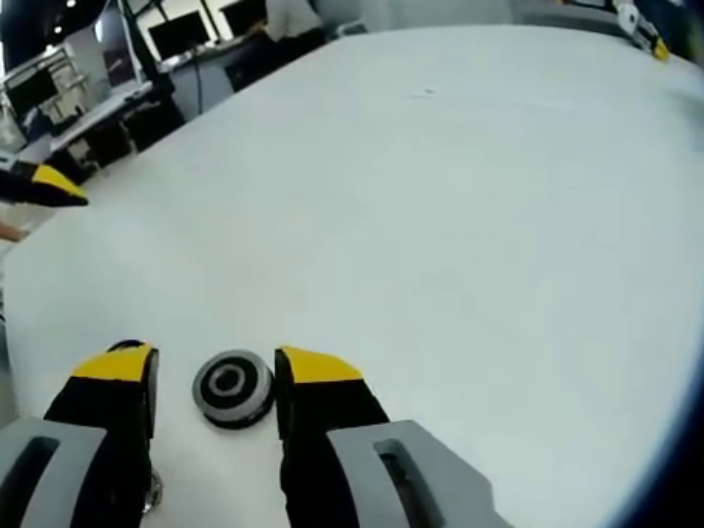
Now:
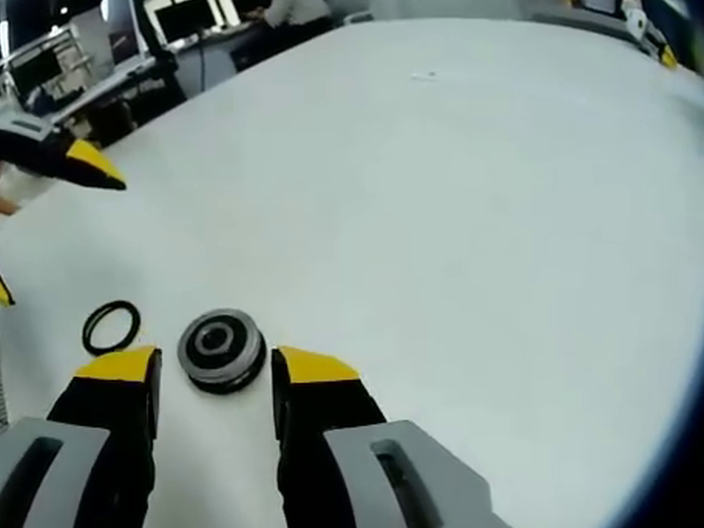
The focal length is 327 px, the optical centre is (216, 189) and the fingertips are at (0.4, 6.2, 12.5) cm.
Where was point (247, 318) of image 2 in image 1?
[257, 359]
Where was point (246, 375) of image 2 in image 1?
[258, 412]
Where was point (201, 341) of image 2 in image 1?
[214, 383]
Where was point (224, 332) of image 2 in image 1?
[236, 374]
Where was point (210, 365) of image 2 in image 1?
[224, 405]
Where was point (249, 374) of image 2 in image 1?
[261, 411]
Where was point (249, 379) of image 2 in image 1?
[261, 415]
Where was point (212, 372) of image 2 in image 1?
[226, 412]
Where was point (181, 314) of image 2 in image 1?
[191, 352]
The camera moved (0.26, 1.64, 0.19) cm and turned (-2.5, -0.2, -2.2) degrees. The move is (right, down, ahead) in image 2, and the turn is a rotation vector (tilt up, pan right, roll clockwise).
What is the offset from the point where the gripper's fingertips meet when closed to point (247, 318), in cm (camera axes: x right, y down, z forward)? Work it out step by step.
Match in image 1: (257, 359)
Lens distortion: too large to triangulate
Depth by eye ≈ 15.2 cm
Right of the camera ≈ 1.5 cm
Down from the camera ≈ 6.4 cm
Offset = (right, down, depth) − fingertips = (1.5, 6.4, 15.2) − (0.4, 6.2, 12.5) = (1.1, 0.2, 2.7) cm
Between the fingers? no
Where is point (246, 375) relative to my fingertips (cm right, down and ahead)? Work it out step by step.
Match in image 1: (258, 412)
Lens distortion: too large to triangulate
Depth by eye ≈ 13.5 cm
Right of the camera ≈ 1.4 cm
Down from the camera ≈ 8.7 cm
Offset = (right, down, depth) − fingertips = (1.4, 8.7, 13.5) − (0.4, 6.2, 12.5) = (1.0, 2.5, 1.0) cm
Between the fingers? no
